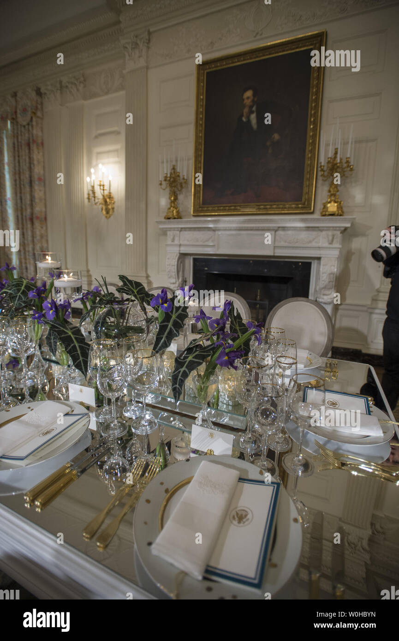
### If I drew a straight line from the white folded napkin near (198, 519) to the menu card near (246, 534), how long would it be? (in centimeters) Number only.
8.3

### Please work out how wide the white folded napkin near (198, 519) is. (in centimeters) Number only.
8.2

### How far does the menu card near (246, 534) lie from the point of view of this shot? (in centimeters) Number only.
59.6

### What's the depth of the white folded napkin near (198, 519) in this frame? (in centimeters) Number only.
60.5

